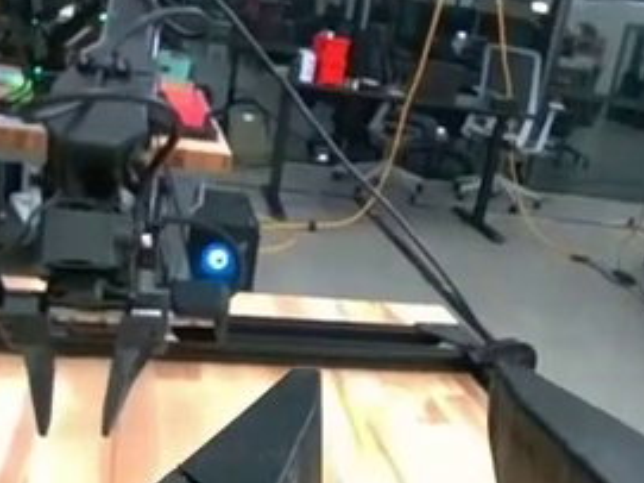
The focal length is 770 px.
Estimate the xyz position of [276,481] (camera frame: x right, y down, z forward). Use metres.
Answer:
(-0.004, 0.023, 0.072)

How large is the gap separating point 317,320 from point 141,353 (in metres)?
0.338

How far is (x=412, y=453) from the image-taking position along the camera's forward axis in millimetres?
622

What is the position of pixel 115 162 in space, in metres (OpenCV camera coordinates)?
(-0.131, -0.049, 0.501)

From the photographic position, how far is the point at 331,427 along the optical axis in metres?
0.642

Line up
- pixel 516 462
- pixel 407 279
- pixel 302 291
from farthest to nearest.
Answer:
pixel 407 279
pixel 302 291
pixel 516 462

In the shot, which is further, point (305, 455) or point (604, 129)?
point (604, 129)

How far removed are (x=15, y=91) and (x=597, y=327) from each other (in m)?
2.656

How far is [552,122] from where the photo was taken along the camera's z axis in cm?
530.5

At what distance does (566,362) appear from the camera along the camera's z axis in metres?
3.047

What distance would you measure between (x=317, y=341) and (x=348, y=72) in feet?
12.097

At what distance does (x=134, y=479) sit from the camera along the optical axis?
21.02 inches

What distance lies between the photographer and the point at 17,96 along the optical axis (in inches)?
73.56

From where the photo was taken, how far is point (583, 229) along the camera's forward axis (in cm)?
511.4

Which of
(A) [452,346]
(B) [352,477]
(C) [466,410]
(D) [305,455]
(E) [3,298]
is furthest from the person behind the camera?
(A) [452,346]

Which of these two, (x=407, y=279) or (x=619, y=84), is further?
(x=619, y=84)

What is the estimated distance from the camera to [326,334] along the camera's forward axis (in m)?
0.794

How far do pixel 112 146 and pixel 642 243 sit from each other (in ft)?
15.938

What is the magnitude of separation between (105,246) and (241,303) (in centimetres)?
39.0

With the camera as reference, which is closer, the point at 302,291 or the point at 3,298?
the point at 3,298

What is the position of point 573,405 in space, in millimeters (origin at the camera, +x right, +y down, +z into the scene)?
(31, 20, 92)

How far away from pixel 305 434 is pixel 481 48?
4.956 meters

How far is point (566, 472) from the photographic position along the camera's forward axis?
84 millimetres
